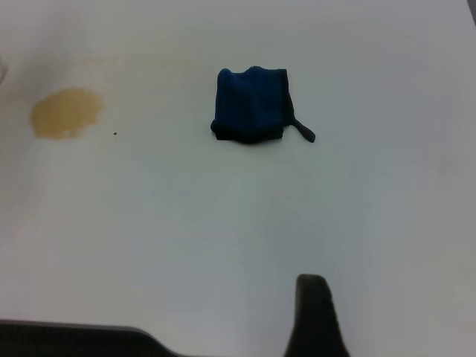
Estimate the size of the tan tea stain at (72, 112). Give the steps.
Real span ~ 9.4 cm
Edges: (30, 117), (102, 109)
Span in pixels = sqrt((102 - 30)**2 + (117 - 109)**2) = 72 px
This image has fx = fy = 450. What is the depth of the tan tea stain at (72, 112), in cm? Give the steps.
Distance = focal length * real span / span in pixels = 450 * 9.4 / 72 = 58.8 cm
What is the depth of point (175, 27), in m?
0.71
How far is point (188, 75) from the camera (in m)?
0.65
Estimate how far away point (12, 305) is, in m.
0.47
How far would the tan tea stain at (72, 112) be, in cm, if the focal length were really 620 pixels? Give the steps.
Distance = focal length * real span / span in pixels = 620 * 9.4 / 72 = 80.9 cm
